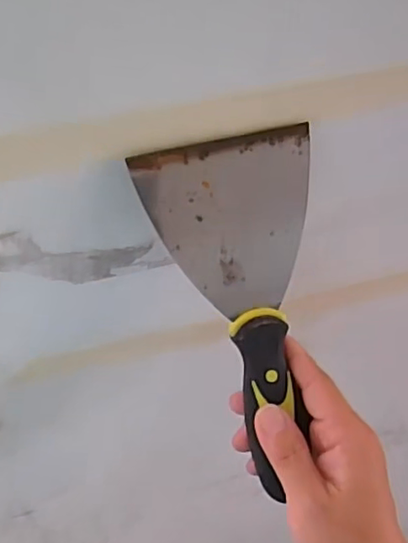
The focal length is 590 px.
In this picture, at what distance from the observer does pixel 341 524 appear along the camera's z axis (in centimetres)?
28.7

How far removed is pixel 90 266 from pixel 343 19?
0.275 meters

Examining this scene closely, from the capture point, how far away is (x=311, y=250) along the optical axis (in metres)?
0.382

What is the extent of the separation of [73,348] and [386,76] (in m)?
0.250

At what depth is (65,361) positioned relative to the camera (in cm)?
39.1

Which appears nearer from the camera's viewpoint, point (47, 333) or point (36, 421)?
point (47, 333)

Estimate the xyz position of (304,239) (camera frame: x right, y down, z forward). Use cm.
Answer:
(6.4, -2.0, 37.3)

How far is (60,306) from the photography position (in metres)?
0.359

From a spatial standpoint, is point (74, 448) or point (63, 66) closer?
point (63, 66)

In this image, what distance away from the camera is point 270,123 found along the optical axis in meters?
0.303

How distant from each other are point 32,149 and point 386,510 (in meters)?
0.249

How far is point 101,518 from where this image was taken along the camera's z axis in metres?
0.552

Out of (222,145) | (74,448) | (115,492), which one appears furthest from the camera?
(115,492)

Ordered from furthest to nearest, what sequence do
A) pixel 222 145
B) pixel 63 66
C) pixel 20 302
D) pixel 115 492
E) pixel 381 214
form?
pixel 115 492, pixel 63 66, pixel 381 214, pixel 20 302, pixel 222 145

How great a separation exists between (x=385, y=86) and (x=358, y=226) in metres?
0.096

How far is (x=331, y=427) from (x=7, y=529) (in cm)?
33.2

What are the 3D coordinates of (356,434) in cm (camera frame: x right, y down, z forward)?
(7.8, 8.3, 30.3)

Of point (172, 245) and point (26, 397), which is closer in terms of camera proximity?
point (172, 245)

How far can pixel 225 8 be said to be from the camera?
451mm

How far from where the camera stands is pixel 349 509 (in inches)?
11.35

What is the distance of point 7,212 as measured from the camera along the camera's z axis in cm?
30.2

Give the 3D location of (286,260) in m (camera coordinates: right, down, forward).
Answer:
(0.044, -0.006, 0.318)

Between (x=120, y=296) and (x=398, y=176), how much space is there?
0.189 m
